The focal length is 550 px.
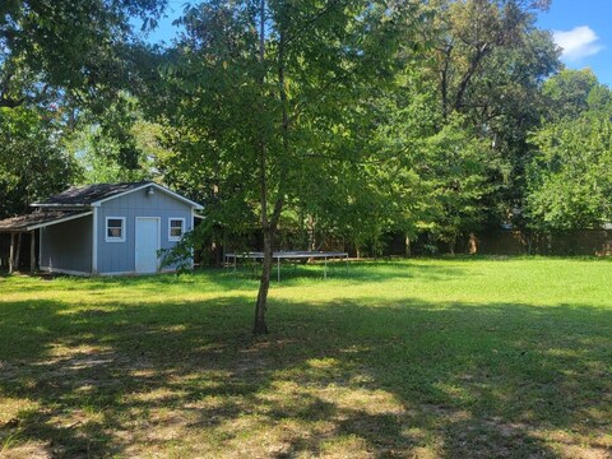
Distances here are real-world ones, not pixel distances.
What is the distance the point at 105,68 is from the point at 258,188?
3389mm

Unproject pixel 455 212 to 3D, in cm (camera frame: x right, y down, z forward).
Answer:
(784, -90, 2854)

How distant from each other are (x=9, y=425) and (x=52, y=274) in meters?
16.4

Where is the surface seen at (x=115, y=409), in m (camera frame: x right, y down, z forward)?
(-1.51, 1.44, 4.53)

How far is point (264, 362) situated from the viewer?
20.0 feet

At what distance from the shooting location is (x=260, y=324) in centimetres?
761

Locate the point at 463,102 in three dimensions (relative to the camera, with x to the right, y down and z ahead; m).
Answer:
(9.46, -7.62, 32.70)

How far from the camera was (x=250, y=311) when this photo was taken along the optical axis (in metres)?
9.90

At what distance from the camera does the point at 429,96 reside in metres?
27.9

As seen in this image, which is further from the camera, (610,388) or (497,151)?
(497,151)

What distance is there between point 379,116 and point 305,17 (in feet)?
5.07

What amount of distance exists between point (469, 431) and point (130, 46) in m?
6.93

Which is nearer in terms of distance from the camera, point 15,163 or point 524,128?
point 15,163

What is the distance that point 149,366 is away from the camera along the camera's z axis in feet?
19.7

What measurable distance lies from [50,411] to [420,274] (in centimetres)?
1417

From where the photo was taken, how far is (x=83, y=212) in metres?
19.1

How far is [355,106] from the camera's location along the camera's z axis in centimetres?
680

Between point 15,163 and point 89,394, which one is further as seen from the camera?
point 15,163

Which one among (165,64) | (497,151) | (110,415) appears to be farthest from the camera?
(497,151)

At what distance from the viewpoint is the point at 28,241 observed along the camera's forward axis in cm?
2293

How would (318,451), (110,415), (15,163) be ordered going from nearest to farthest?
(318,451), (110,415), (15,163)

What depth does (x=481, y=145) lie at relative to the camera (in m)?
29.4

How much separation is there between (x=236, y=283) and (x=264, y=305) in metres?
7.72
